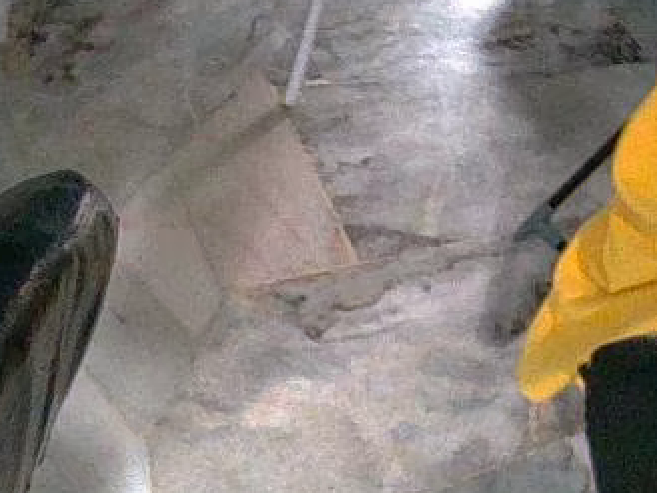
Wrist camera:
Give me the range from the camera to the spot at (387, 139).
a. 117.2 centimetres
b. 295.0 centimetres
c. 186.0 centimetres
a
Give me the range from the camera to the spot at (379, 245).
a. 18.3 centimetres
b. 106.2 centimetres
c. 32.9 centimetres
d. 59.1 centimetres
b
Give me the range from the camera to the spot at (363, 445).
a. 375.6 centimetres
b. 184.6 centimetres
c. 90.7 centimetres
c
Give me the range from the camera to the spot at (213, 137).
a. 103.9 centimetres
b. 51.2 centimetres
a
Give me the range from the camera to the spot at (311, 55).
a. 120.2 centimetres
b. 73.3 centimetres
a
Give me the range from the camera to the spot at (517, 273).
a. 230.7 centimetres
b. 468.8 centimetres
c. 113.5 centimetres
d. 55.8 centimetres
c
